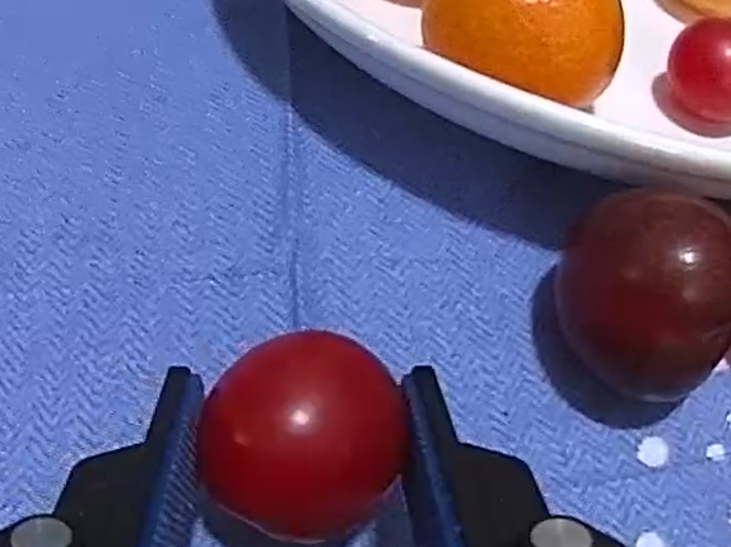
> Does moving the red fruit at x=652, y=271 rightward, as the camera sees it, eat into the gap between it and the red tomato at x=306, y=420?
No
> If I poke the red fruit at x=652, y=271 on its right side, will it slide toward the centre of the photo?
Yes
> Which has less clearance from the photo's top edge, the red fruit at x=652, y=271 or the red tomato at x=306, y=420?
The red fruit
